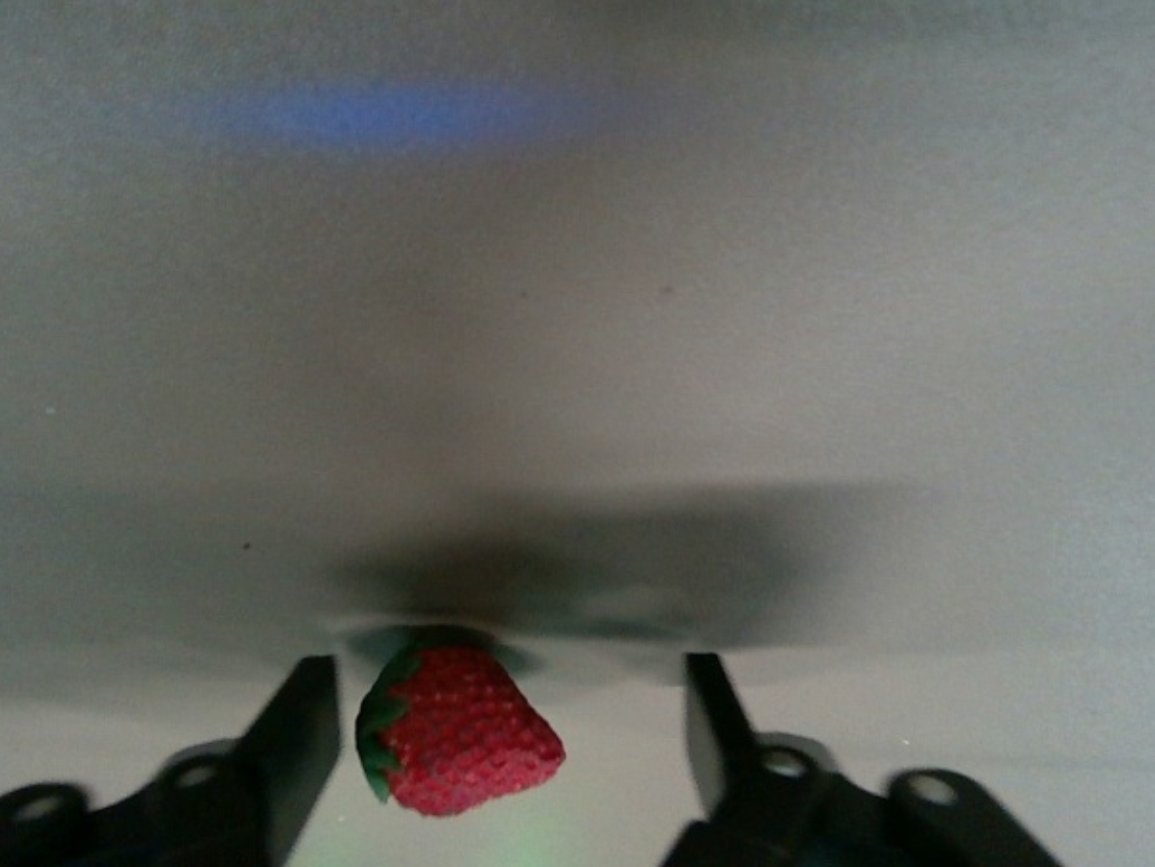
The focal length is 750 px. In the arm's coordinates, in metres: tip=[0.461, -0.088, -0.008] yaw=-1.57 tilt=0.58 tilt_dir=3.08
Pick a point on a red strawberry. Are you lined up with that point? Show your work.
Red strawberry: at (451, 737)
Where the gripper would land: (512, 679)
Offset right in the picture ≈ -0.009 m
Offset up in the picture ≈ 0.016 m, after correcting for the viewing angle (in raw pixels, the point is below the landing spot)
Picture right, in the arm's axes = (cos(yaw), sin(yaw)) = (cos(-1.57), sin(-1.57)) = (0.001, -1.000)
Picture up, in the arm's axes = (-sin(yaw), cos(yaw)) = (1.000, 0.001)
Move = offset right · picture right + offset up · picture up = -0.009 · (0.001, -1.000) + 0.016 · (1.000, 0.001) = (0.016, 0.009) m
Target = tip + move = (0.461, -0.088) + (0.016, 0.009) = (0.477, -0.079) m
Length of the move = √(0.016² + 0.009²) = 0.018 m
Lined up (within 0.02 m)? 0.018 < 0.02, so yes
